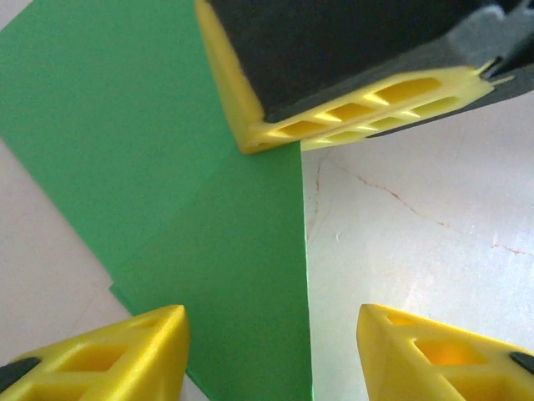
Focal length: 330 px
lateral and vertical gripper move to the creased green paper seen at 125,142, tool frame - left 5.8 centimetres, then up 3.7 centimetres
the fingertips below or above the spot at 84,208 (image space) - below
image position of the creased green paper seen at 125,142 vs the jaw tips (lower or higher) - higher
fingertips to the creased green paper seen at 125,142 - 8.8 centimetres
